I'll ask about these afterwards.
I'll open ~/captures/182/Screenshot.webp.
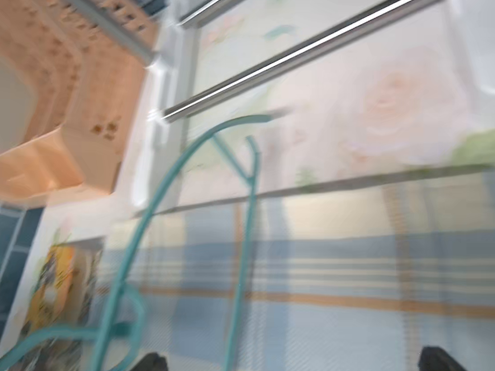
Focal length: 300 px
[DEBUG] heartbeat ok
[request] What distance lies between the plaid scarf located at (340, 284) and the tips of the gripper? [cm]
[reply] 13.9 cm
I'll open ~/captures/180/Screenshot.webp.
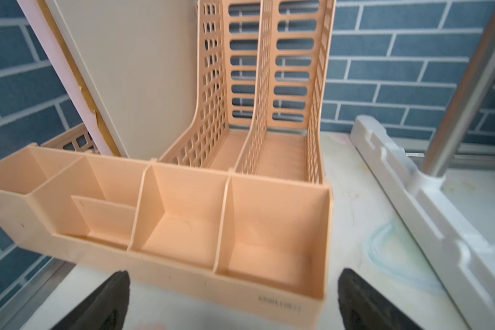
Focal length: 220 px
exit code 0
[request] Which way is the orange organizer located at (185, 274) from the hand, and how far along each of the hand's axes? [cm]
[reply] Left: 3.8 cm, down: 7.0 cm and forward: 4.9 cm
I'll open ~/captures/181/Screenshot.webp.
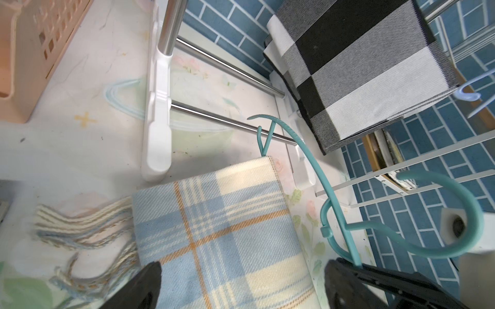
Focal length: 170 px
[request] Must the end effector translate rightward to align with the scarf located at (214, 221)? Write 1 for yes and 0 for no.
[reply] 0
